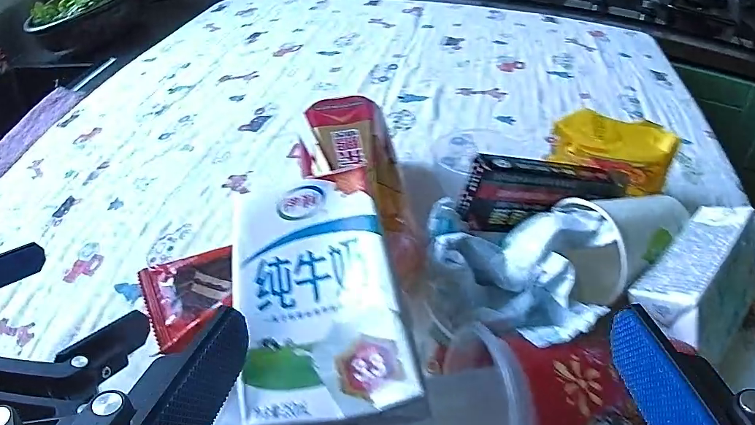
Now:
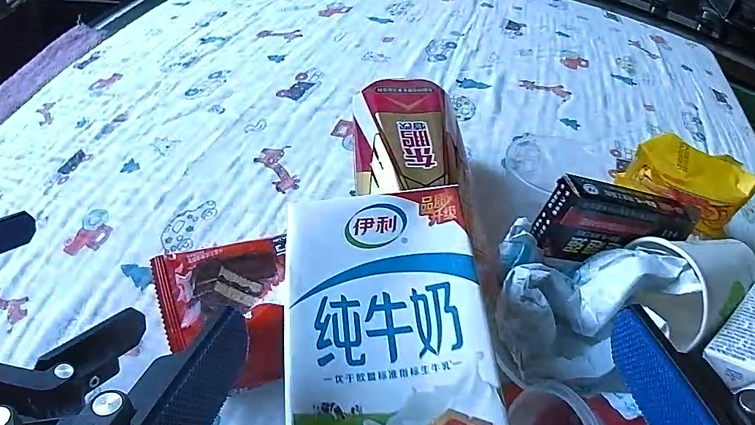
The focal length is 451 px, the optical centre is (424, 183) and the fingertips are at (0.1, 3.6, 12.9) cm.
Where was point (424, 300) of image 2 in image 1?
[339, 253]
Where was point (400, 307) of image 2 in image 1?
[321, 260]
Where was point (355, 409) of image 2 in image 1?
[288, 341]
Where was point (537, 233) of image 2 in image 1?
[461, 209]
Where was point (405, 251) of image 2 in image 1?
[324, 219]
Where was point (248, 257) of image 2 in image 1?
[218, 260]
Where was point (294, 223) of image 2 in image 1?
[238, 210]
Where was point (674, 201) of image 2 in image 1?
[596, 169]
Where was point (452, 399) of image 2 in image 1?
[363, 325]
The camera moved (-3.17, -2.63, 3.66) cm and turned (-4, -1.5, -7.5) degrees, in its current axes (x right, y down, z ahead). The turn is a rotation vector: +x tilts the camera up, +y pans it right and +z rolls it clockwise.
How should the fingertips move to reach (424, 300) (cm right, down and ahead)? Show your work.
In image 1: (339, 253)
Lens distortion: small
Corrected for the turn = (339, 253) rotated by (4, 1.5, 7.5) degrees = (345, 210)
Shift in y = 210 - 300 = -90 px
Pixels from centre = 210 - 183 = 27 px
Depth = (focal length * move down - pixels from centre * move ahead) / shift = (451 * (-2.63) - 27 * 3.66) / (-90) = (-1186.13 - 98.82) / (-90) = -1284.95 / (-90) = 14.3 cm
Right of the camera = (x - centre x) * depth / focal length = (424 - 424) * 14.3 / 451 = 0.0 cm
Down from the camera = (y - centre y) * depth / focal length = (300 - 183) * 14.3 / 451 = 3.7 cm
From the fingertips = (right, down, depth) - fingertips = (0.0, 3.7, 14.3) - (0.1, 3.6, 12.9) = (-0.1, 0.1, 1.4) cm
Between the fingers? maybe
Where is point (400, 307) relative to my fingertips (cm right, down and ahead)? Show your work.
In image 1: (321, 260)
Lens distortion: small
Corrected for the turn = (321, 260) rotated by (4, 1.5, 7.5) degrees = (327, 215)
Shift in y = 215 - 307 = -92 px
Pixels from centre = 215 - 183 = 32 px
Depth = (focal length * move down - pixels from centre * move ahead) / shift = (451 * (-2.63) - 32 * 3.66) / (-92) = (-1186.13 - 117.12) / (-92) = -1303.25 / (-92) = 14.2 cm
Right of the camera = (x - centre x) * depth / focal length = (400 - 424) * 14.2 / 451 = -0.8 cm
Down from the camera = (y - centre y) * depth / focal length = (307 - 183) * 14.2 / 451 = 3.9 cm
From the fingertips = (right, down, depth) - fingertips = (-0.8, 3.9, 14.2) - (0.1, 3.6, 12.9) = (-0.9, 0.3, 1.3) cm
Between the fingers? maybe
